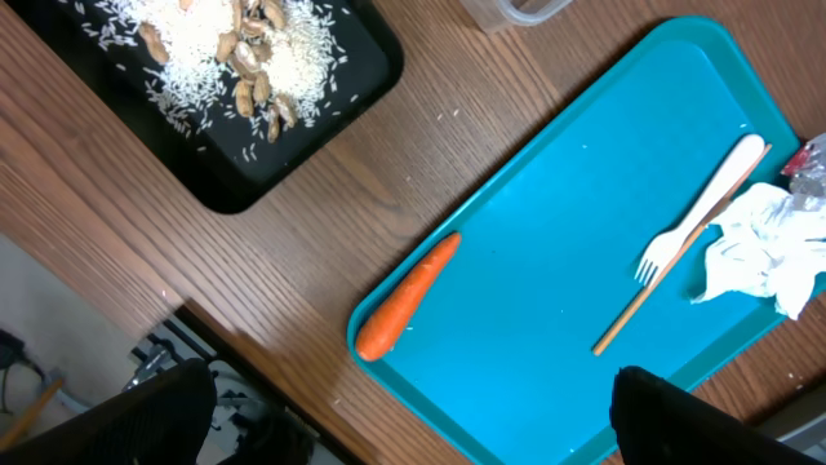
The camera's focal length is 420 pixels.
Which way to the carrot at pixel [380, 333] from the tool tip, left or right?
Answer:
Left.
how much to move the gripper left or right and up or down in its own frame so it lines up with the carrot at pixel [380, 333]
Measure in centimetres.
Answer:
Left by 3.0 cm, down by 16.3 cm.
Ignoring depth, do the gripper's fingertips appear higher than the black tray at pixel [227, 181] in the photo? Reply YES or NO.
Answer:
NO.
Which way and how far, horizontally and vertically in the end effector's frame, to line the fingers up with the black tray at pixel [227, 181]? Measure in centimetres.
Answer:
Left by 15.3 cm, down by 4.0 cm.
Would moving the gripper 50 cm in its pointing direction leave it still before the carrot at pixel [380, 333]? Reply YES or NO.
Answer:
NO.
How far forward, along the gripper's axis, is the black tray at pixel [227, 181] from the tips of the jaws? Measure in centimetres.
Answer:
25.4 cm.
